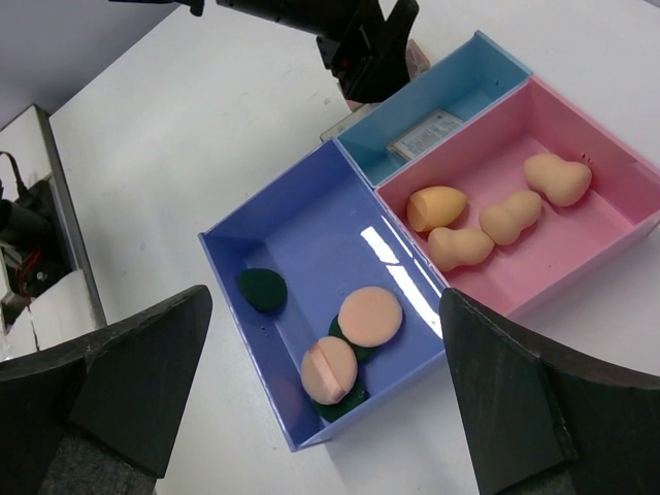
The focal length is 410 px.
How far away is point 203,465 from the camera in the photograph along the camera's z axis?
0.398 m

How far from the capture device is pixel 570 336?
0.328 metres

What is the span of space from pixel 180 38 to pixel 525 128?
567 mm

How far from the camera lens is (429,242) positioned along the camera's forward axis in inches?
14.36

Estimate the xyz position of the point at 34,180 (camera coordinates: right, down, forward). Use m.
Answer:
(-0.494, -0.103, 0.648)

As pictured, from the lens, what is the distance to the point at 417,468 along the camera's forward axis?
33.4 cm

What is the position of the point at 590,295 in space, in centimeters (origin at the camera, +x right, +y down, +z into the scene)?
(20.9, 4.2, 33.3)

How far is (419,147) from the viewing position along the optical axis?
398 millimetres

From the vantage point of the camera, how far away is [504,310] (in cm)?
34.7

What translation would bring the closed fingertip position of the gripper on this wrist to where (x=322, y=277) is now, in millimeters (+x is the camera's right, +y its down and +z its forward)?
(-12, 15, 271)

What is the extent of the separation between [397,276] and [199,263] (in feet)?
0.801

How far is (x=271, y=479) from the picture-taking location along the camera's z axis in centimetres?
37.1

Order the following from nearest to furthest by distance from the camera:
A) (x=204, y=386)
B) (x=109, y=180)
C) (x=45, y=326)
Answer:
1. (x=204, y=386)
2. (x=45, y=326)
3. (x=109, y=180)

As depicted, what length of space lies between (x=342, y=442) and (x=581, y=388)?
1.107 ft

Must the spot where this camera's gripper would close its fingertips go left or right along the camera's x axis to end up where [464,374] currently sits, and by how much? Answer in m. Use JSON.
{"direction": "right", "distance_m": 0.043}

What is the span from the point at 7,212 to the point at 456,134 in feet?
1.899

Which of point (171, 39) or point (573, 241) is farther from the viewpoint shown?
point (171, 39)

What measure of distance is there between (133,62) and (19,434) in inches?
30.49

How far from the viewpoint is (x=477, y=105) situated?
424mm

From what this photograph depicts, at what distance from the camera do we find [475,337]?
0.111 m

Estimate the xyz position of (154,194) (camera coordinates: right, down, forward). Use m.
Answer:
(-0.255, -0.069, 0.556)

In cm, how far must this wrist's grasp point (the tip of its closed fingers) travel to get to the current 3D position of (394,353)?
23.9

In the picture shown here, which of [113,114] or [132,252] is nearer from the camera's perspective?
[132,252]

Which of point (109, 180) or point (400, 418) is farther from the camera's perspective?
point (109, 180)

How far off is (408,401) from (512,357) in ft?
0.950

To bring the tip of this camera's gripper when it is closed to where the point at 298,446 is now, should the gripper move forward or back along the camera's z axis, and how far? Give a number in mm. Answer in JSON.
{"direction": "forward", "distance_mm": 153}

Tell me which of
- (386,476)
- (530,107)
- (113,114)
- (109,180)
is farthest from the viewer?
(113,114)
